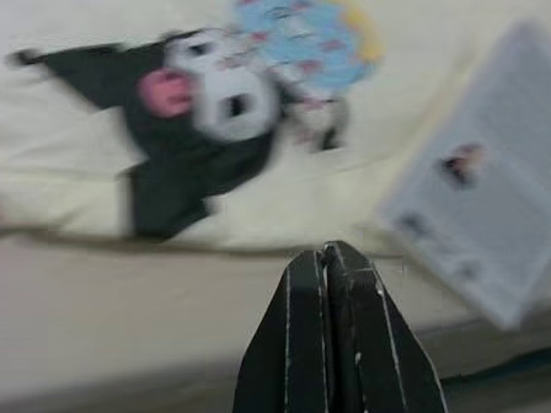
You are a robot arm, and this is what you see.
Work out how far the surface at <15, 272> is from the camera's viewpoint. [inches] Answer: 14.8
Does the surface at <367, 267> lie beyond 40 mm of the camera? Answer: yes
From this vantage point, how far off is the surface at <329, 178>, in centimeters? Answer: 40.3
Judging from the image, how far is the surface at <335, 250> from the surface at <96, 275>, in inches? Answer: 12.6
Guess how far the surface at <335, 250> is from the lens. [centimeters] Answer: 9.5
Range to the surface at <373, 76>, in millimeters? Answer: 429
